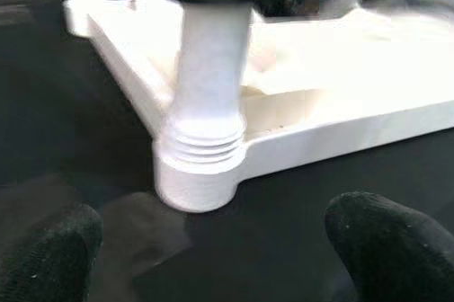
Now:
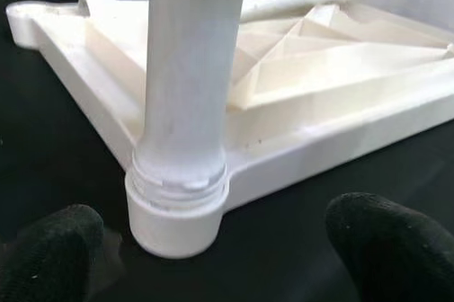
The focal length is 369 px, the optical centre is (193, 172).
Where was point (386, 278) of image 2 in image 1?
on the gripper
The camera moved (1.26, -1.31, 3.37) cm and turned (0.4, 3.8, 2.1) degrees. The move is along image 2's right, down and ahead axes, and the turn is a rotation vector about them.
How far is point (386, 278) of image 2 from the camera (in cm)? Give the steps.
In image 1: it moves with the camera, so can't triangulate
Depth ≈ 7.7 cm
